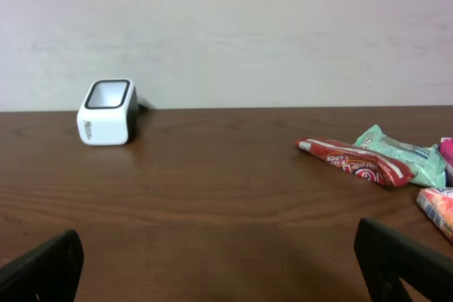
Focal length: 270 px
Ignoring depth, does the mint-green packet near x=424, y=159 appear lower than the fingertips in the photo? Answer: no
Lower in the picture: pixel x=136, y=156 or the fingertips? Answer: the fingertips
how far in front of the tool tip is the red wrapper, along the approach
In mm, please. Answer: 262 mm
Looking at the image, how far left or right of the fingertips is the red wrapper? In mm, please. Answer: right 205 mm
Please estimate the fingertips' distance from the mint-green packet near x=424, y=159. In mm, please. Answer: 382 mm
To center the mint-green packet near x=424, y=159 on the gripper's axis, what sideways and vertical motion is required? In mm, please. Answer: right 277 mm, then down 88 mm
